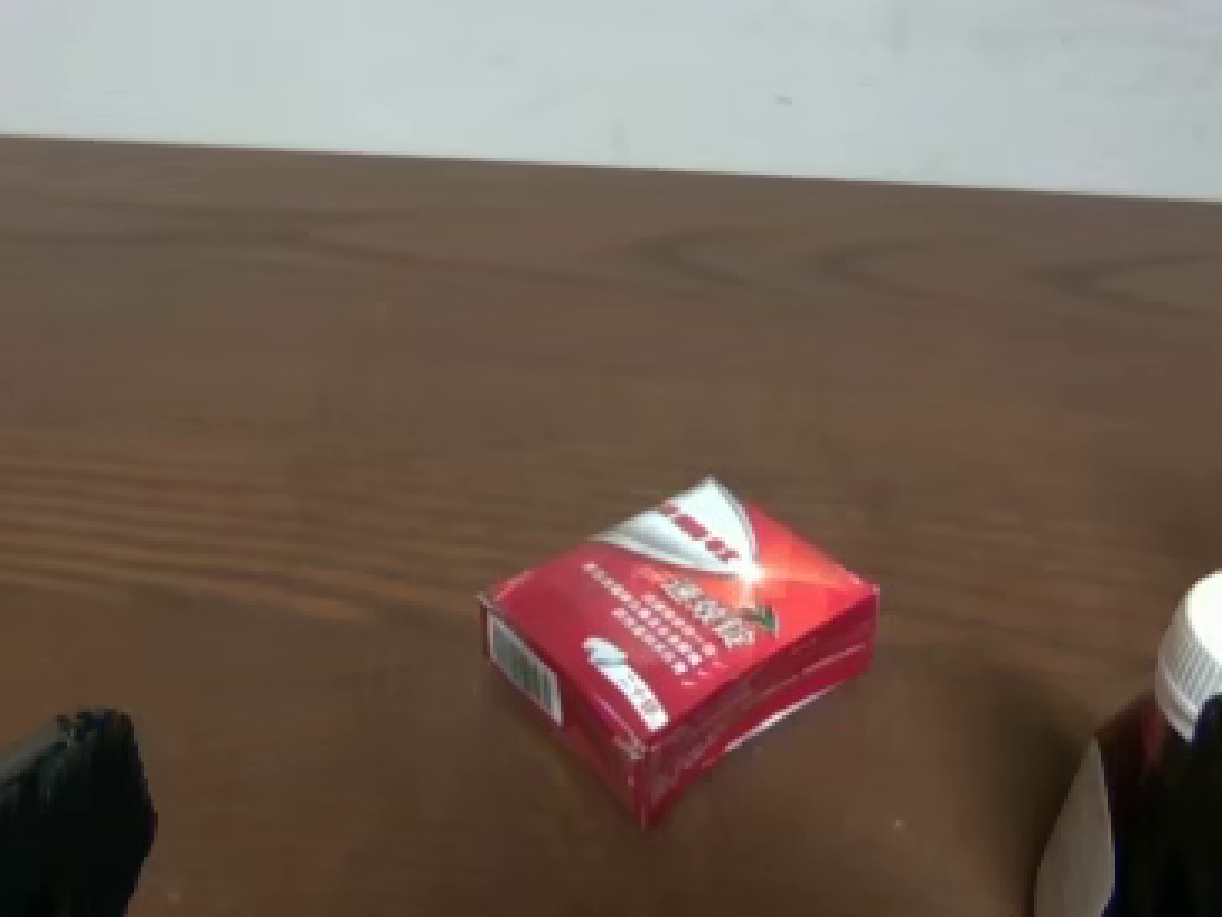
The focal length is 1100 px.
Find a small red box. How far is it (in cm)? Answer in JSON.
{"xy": [673, 636], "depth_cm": 27.8}
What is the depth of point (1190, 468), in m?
0.403
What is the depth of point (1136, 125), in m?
0.596
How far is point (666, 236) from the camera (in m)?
0.556
